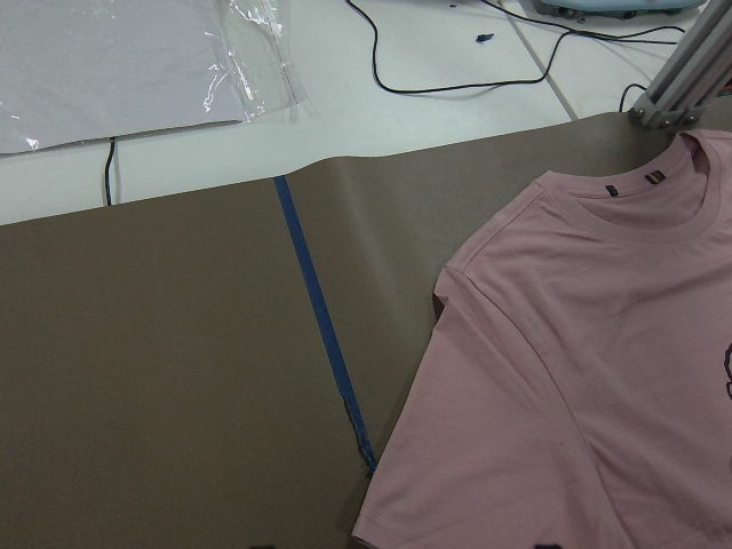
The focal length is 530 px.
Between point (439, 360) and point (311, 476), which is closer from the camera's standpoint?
point (311, 476)

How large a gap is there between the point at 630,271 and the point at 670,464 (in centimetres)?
15.7

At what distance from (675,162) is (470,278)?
0.26 m

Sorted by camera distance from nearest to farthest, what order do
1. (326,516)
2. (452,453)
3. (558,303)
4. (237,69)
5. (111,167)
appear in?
(326,516)
(452,453)
(558,303)
(111,167)
(237,69)

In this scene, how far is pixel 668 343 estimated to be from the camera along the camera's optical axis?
42.4 cm

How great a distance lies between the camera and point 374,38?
0.72m

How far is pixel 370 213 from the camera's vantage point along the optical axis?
17.76 inches

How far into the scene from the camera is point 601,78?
727 millimetres

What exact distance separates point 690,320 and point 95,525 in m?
0.46

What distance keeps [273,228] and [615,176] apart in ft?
1.05

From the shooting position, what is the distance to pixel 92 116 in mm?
595

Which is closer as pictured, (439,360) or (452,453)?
(452,453)

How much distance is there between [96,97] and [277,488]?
1.640 feet

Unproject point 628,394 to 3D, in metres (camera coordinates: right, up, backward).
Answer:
(0.197, -0.088, -0.400)

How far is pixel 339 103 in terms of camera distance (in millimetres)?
653

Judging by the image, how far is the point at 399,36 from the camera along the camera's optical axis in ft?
2.38

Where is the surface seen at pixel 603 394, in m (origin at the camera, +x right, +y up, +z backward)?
(0.177, -0.087, -0.398)

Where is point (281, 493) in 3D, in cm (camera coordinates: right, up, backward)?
(-5.4, -13.9, -34.3)

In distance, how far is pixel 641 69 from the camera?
745 mm

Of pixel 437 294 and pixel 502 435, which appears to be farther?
pixel 437 294

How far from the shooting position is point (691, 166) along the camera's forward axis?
513 millimetres

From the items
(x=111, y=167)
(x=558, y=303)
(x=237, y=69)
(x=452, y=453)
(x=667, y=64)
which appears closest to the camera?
(x=452, y=453)

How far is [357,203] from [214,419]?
20.8 centimetres
